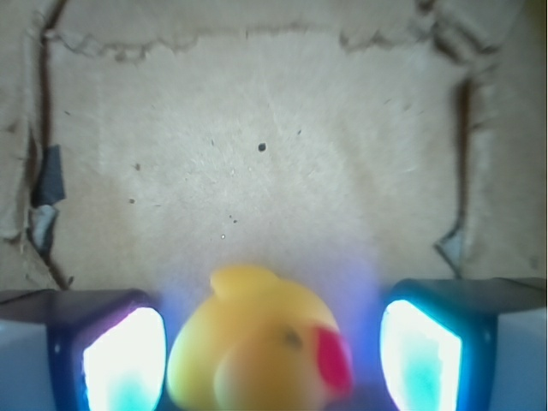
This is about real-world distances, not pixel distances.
Question: So how far is the point at 385,280 from the point at 274,45? No need to be exact.
Answer: Approximately 6 centimeters.

Question: Camera-to-point at 154,212 range? No need to be exact.
Answer: Approximately 7 centimeters.

Question: Say the depth of the point at 385,280. No need to be exact.
Answer: Approximately 6 centimeters.

Question: Please report the distance between the lens and the point at 274,45. No need to be exact.
Answer: Approximately 7 centimeters.

Question: How far into the scene is the point at 11,181, counting from the camera? No need to be exact.
Answer: Approximately 6 centimeters.

Question: what is distance of the point at 442,248 to the camera
No need to be exact.
Answer: Approximately 6 centimeters.

